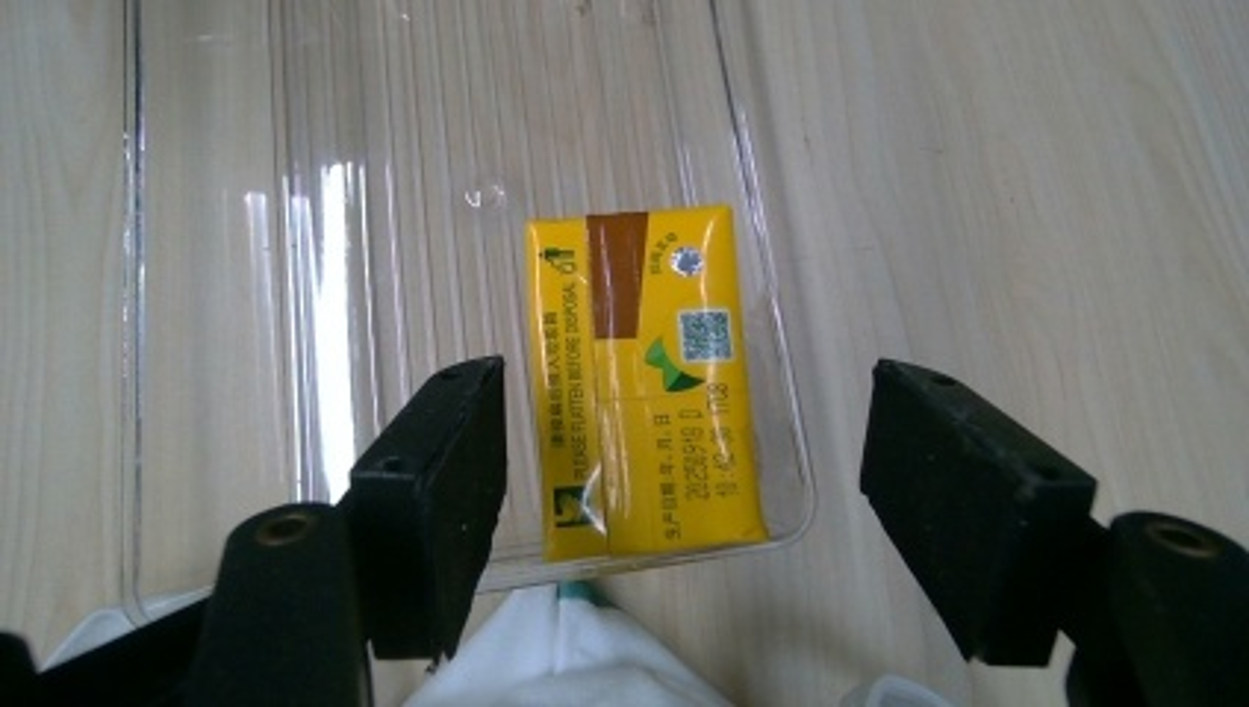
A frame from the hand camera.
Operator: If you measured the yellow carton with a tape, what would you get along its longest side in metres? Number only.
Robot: 0.062
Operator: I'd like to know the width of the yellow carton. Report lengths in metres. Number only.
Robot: 0.037
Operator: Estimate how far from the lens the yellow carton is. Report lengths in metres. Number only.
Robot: 0.115
